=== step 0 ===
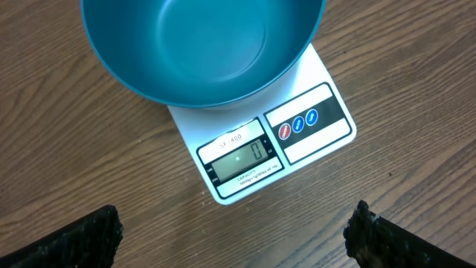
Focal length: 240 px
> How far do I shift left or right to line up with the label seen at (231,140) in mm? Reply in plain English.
6 millimeters left, more or less.
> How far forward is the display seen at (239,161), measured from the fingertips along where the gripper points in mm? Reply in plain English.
Estimated 127 millimeters.
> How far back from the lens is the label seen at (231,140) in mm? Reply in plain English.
232 millimeters from the camera.
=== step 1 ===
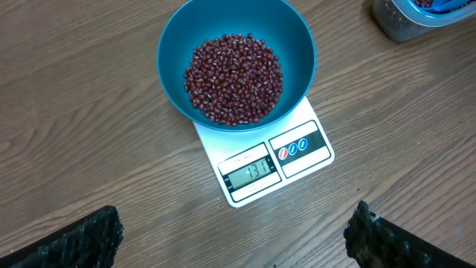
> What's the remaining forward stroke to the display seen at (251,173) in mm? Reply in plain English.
I'd say 188 millimeters.
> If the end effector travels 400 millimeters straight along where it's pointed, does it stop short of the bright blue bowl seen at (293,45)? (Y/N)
N
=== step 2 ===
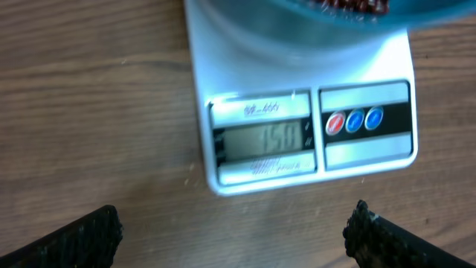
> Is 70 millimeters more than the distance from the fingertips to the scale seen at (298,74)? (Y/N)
N
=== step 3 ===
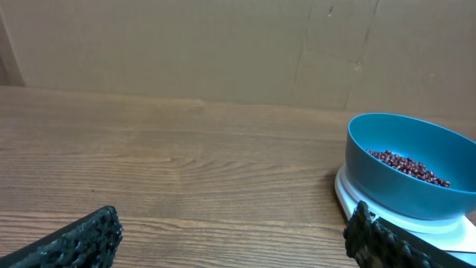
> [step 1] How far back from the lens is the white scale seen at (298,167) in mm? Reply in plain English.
I'd estimate 314 millimeters.
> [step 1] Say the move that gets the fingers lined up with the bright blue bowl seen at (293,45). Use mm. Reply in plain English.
Move the gripper 66 millimeters right and 41 millimeters up.
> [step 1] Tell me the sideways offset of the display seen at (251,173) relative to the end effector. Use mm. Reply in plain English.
Something like 17 millimeters right.
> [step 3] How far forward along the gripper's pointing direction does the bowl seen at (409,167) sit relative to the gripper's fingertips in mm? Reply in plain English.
About 198 millimeters along the axis.
